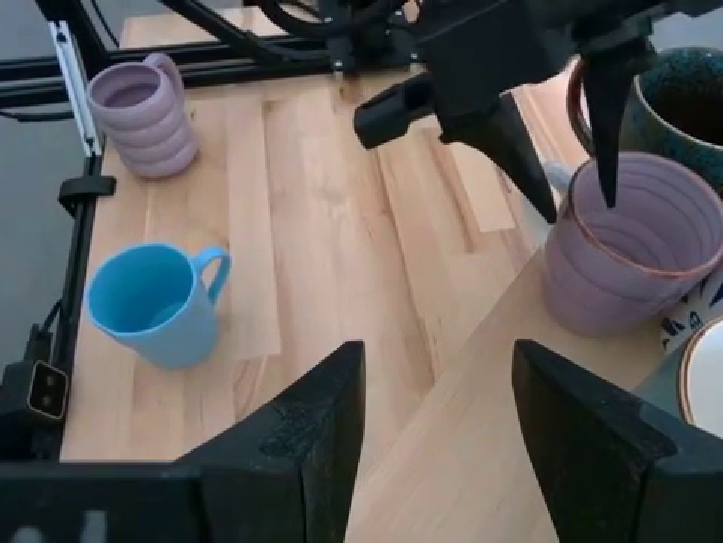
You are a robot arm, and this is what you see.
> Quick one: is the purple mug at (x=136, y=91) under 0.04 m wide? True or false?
False.
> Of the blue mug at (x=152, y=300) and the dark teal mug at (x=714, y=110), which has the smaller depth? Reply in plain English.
The dark teal mug.
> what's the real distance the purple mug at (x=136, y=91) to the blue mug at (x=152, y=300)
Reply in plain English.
Roughly 0.249 m.
